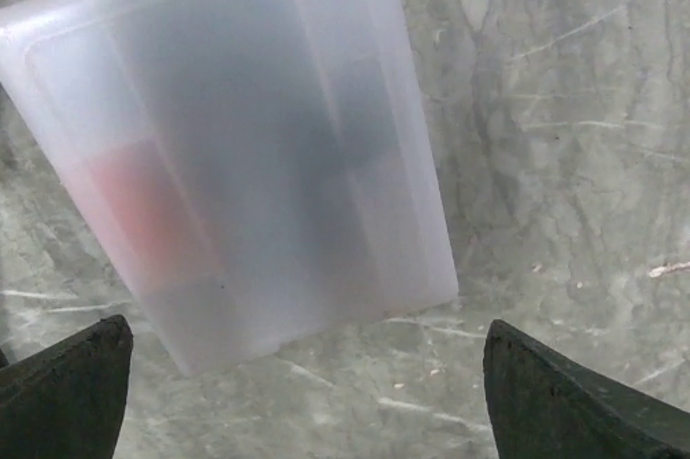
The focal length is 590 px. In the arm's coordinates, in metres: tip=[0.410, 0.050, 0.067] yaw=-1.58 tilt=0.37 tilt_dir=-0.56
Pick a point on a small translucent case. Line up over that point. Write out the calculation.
Small translucent case: pixel (200, 62)
Spot straight below the gripper: (298, 294)
Error right in the picture ≈ -0.020 m
Error up in the picture ≈ 0.062 m
Picture right, in the arm's axes = (cos(yaw), sin(yaw)) = (cos(-1.58), sin(-1.58)) = (-0.009, -1.000)
Picture up, in the arm's axes = (-sin(yaw), cos(yaw)) = (1.000, -0.009)
Move = error right · picture right + error up · picture up = -0.020 · (-0.009, -1.000) + 0.062 · (1.000, -0.009) = (0.062, 0.019) m
Goal = tip + move = (0.410, 0.050) + (0.062, 0.019) = (0.472, 0.069) m
Length of the move = √(0.062² + 0.019²) = 0.065 m
Already lined up (within 0.02 m)? 0.065 ≥ 0.02, so no
